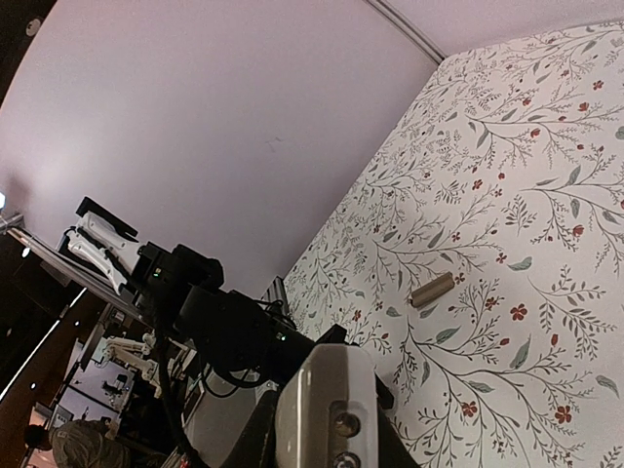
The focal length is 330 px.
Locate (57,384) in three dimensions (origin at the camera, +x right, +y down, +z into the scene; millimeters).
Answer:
(-3452, 2039, 3230)

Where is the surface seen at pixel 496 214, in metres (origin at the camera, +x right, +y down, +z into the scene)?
(0.209, -0.021, 0.340)

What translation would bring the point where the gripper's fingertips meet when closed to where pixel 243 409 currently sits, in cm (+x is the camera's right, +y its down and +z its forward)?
(-14.3, 30.5, 50.7)

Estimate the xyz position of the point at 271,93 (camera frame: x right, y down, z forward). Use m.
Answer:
(-0.099, -0.329, 0.733)

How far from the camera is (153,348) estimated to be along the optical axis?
1.291 meters

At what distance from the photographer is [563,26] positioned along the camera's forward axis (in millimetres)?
368

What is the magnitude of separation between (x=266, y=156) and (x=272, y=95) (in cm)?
14.9

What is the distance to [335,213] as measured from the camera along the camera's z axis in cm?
77.8

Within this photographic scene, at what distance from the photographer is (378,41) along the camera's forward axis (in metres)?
0.738

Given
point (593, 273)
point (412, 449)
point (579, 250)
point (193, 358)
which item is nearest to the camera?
point (593, 273)

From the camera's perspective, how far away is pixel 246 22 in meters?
0.668

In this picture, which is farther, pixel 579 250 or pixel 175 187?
pixel 175 187

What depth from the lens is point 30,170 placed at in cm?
65.2

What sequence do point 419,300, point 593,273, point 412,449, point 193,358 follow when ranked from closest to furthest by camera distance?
1. point 593,273
2. point 412,449
3. point 419,300
4. point 193,358

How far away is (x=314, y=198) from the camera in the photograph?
0.828 m

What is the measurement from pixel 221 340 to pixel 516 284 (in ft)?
0.864

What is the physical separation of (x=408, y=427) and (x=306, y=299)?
38.4 centimetres

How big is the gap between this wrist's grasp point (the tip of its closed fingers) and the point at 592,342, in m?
0.225

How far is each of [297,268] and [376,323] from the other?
14.98 inches

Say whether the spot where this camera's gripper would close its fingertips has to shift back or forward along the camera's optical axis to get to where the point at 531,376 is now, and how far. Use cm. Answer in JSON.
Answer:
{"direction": "forward", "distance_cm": 11.6}

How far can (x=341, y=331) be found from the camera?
311 millimetres

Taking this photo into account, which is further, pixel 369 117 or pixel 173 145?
pixel 369 117

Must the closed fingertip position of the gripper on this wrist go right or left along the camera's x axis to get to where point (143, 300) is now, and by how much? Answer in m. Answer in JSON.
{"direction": "left", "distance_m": 0.163}

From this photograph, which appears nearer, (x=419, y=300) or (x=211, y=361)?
(x=211, y=361)

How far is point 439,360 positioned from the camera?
0.303 meters

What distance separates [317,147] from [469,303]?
0.575 metres

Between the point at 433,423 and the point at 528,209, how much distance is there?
0.777 ft
